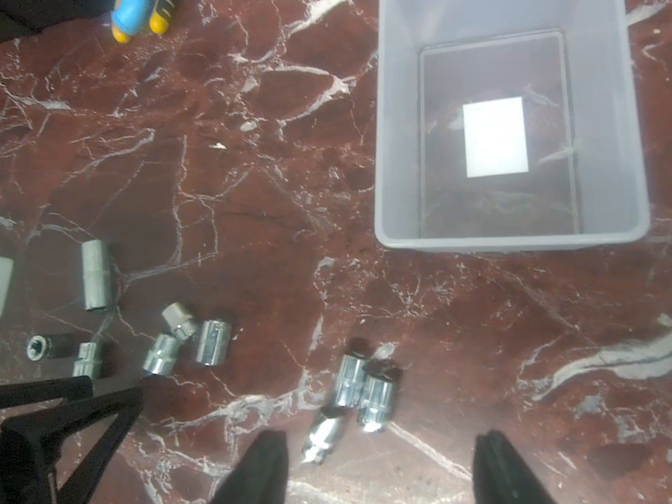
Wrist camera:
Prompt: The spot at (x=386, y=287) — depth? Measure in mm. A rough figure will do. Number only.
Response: 249

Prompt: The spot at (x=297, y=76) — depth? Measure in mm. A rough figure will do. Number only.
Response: 293

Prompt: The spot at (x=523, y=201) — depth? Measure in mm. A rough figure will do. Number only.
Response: 225

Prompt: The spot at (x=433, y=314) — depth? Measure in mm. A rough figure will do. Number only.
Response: 237

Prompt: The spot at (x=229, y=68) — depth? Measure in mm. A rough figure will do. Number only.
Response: 316

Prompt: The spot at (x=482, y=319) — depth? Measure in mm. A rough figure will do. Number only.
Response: 227

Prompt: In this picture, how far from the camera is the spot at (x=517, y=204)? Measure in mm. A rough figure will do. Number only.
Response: 226

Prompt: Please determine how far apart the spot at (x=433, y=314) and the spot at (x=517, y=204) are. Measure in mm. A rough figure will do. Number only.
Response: 78

